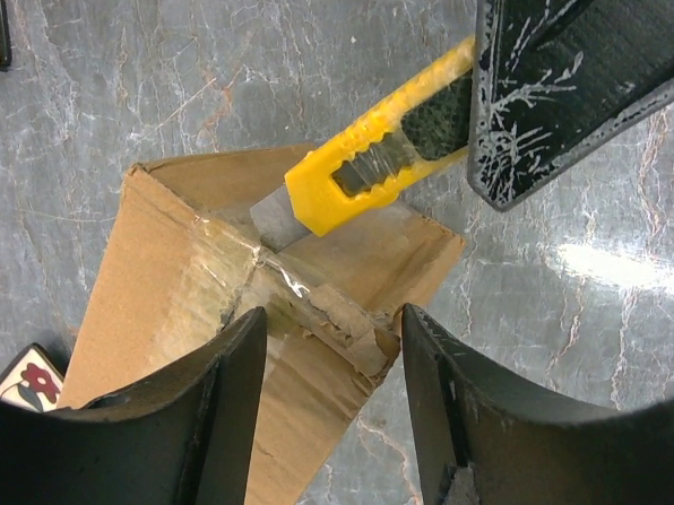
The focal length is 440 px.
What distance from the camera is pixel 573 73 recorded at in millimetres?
82

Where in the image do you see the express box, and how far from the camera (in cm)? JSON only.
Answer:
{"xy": [186, 290], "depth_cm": 15.4}

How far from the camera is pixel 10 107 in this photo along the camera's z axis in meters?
0.345

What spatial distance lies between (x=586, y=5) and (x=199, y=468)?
0.345ft

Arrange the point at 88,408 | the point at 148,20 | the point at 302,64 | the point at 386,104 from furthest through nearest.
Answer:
the point at 148,20 > the point at 302,64 > the point at 386,104 > the point at 88,408

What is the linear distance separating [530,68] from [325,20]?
194mm

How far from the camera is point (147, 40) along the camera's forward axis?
0.951 ft

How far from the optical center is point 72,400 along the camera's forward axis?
18.6 centimetres

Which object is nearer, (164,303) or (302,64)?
(164,303)

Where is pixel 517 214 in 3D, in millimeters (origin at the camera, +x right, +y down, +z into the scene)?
(98, -21, 240)

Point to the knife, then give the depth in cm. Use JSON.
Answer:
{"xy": [366, 177], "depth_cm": 12.1}

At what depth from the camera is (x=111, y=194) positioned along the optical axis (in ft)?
1.093

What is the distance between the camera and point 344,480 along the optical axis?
0.328 m

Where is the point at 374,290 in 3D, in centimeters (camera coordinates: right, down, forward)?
(1.3, 1.4, 15.7)

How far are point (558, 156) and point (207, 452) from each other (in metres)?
0.090

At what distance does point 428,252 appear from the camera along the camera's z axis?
0.210m

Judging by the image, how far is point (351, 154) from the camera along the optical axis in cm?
11.8

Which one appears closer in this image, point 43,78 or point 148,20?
point 148,20

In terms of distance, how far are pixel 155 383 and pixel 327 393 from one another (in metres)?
0.071
